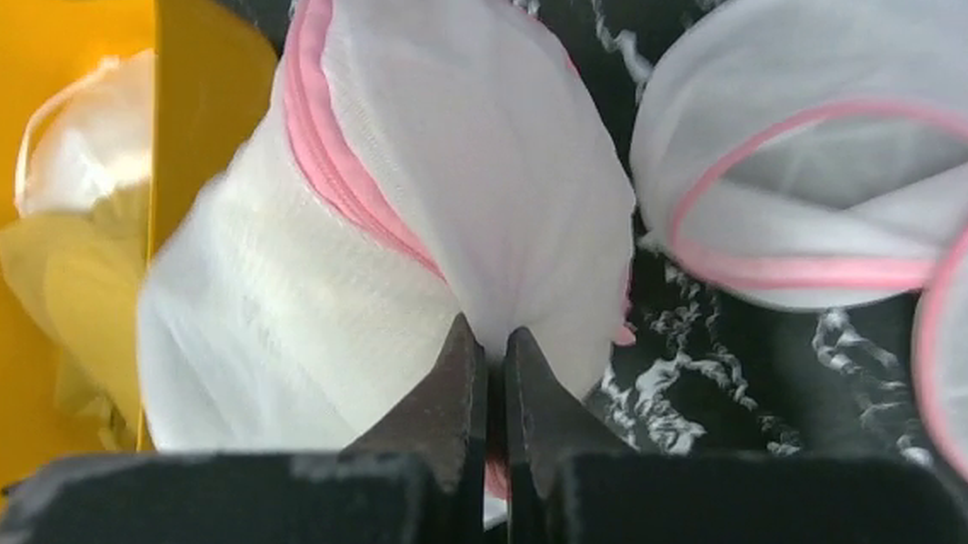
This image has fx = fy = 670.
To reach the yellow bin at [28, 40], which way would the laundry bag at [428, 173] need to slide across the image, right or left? left
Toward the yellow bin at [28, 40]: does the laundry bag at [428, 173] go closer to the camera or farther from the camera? farther
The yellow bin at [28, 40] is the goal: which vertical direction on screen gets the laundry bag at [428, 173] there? up
